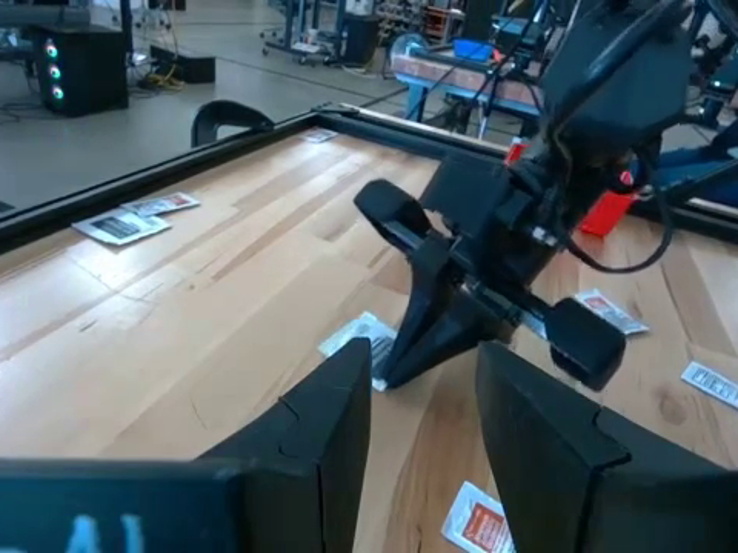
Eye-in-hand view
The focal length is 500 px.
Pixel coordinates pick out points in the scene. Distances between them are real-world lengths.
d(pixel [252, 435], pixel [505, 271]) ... 239 mm
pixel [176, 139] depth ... 2838 mm
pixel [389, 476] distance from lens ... 254 mm
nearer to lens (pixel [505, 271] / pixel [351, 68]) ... Pixel [505, 271]
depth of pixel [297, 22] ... 4457 mm
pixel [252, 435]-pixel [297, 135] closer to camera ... Pixel [252, 435]
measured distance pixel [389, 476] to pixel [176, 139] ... 2939 mm
